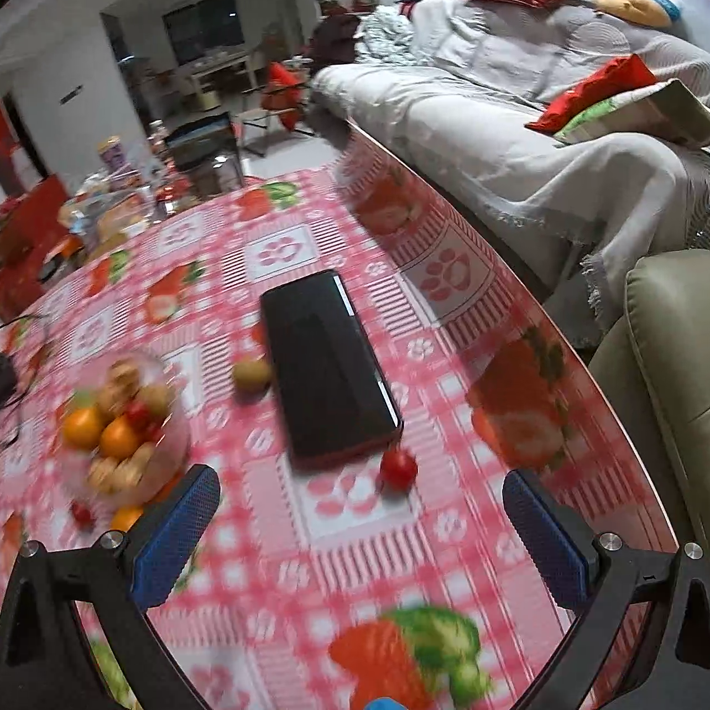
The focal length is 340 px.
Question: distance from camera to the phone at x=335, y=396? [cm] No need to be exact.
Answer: 22 cm.

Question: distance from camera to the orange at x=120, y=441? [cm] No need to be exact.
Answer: 19 cm.

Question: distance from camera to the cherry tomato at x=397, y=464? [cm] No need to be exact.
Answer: 18 cm.

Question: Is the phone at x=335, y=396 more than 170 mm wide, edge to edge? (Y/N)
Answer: N.

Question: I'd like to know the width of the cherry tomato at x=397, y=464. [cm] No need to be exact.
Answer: 2 cm.

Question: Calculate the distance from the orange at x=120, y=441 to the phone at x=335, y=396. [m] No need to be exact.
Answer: 0.16 m.

